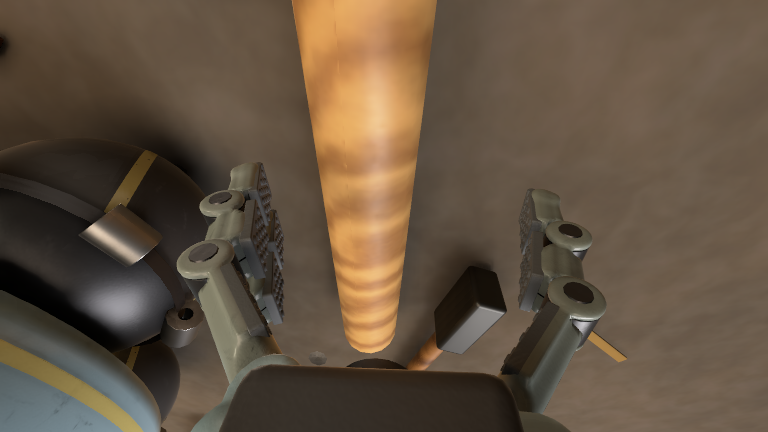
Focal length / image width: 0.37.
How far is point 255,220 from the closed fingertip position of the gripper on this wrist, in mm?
66

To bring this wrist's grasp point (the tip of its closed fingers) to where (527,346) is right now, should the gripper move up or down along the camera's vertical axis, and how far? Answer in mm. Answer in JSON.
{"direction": "down", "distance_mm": 39}

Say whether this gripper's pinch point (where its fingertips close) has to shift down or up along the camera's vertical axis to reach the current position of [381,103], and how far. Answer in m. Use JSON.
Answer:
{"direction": "up", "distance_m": 0.050}

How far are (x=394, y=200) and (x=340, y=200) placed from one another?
0.119 feet

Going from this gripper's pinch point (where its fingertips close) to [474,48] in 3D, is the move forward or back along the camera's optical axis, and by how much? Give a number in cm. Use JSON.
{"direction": "forward", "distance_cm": 9.6}

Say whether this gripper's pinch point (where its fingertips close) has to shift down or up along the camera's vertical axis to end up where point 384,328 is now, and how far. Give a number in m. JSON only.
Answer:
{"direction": "down", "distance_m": 0.135}

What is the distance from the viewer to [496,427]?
3.0cm

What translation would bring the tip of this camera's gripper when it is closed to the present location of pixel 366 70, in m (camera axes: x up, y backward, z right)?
(0.060, 0.008, -0.014)

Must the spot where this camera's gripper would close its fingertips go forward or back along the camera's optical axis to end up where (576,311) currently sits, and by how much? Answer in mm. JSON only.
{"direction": "back", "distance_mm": 62}

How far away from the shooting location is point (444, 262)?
382 millimetres

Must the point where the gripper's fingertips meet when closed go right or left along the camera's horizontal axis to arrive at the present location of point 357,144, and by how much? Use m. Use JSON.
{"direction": "left", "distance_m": 0.021}

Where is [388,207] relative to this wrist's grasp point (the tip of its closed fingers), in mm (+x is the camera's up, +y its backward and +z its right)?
(0, -60, -3)

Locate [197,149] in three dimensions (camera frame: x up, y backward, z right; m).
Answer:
(0.067, -0.306, -0.188)

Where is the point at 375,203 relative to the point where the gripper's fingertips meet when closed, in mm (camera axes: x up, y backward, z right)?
(2, -54, -12)

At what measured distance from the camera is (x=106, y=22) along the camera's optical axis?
24.4cm

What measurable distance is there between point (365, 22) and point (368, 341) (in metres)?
0.331

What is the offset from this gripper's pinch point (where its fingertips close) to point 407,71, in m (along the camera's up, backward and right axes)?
(0.063, 0.000, 0.005)

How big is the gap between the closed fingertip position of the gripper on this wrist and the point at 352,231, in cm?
8.2

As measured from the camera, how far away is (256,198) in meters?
0.119

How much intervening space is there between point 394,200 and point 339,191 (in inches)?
1.46
